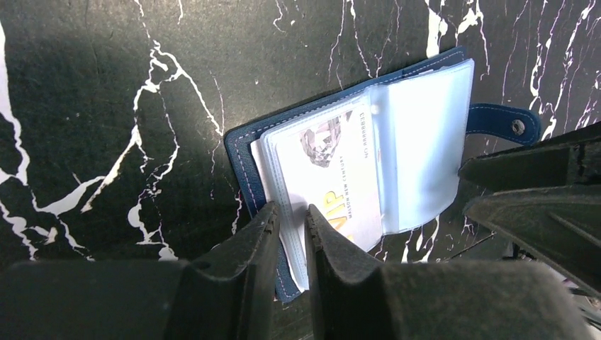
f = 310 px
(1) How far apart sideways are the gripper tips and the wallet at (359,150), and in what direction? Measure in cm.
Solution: Centering the tool tip on the wallet at (359,150) calls for a sideways translation of 3.5 cm right.
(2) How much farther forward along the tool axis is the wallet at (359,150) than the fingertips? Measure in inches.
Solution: Projected onto the approach axis, the distance from the fingertips to the wallet at (359,150) comes to 1.1 in.
